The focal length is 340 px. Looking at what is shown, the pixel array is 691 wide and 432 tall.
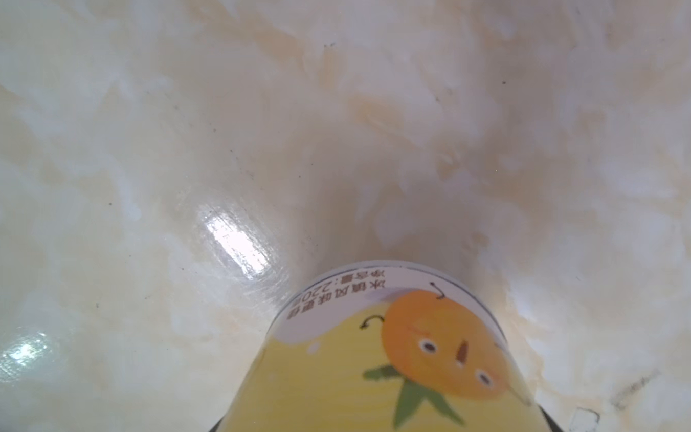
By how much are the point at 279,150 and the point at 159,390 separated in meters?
0.098

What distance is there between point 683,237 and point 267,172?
0.150 meters

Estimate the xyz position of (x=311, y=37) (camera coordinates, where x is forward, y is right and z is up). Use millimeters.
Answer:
(105, -9, 49)

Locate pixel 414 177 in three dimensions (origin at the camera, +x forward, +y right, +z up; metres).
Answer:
(0.113, 0.024, 0.012)

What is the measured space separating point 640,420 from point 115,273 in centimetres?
21.5

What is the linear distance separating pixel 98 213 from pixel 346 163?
82mm

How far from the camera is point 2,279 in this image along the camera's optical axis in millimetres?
127

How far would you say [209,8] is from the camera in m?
0.105

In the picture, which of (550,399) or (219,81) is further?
(550,399)

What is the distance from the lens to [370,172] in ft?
0.372

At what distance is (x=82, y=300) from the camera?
12.7 cm

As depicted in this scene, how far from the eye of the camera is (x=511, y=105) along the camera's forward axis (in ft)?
0.350

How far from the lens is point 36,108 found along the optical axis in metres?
0.113

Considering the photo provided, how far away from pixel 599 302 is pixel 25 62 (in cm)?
20.2

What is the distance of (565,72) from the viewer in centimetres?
10.4

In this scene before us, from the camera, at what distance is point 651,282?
119 mm

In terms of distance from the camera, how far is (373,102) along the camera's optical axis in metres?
0.108

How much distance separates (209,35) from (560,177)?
0.389ft

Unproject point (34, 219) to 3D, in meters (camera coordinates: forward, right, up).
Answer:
(0.121, -0.100, -0.002)
